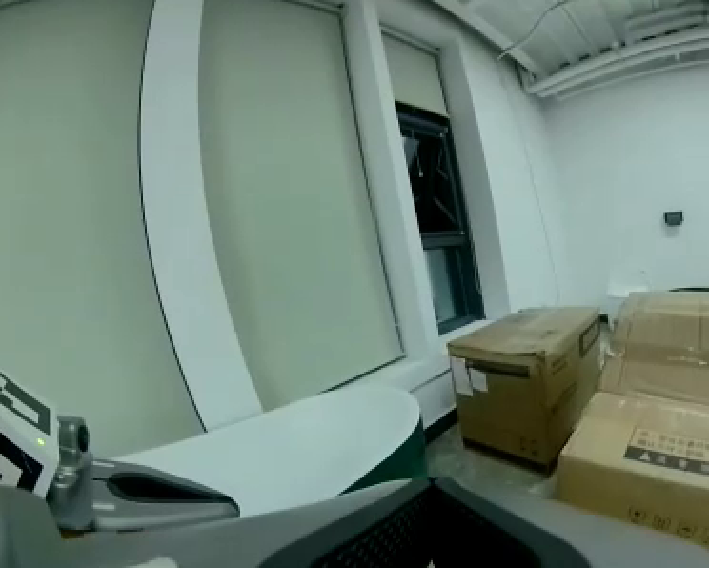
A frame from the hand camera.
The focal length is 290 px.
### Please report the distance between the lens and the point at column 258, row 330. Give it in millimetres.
1134 mm

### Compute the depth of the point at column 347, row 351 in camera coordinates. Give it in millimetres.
1297 mm

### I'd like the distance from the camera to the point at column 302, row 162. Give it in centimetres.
129.6 cm

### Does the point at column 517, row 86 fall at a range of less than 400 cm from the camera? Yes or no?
yes

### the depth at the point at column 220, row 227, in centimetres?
111.1 cm

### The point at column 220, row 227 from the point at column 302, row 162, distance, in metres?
0.448 m

